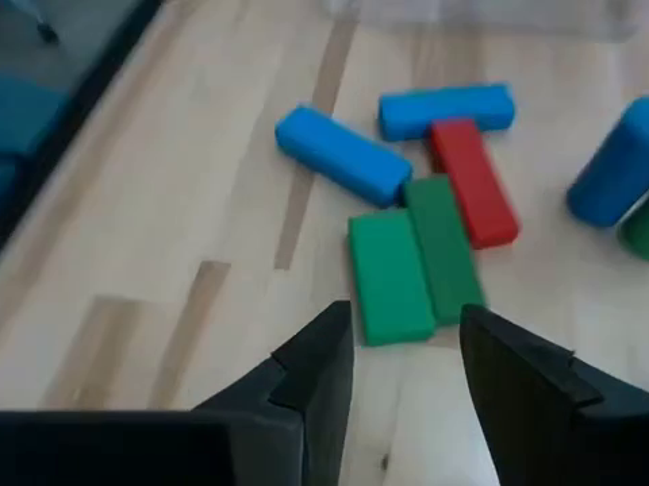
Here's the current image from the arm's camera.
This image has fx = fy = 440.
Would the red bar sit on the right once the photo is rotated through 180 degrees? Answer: no
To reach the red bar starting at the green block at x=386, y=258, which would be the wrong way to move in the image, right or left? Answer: left
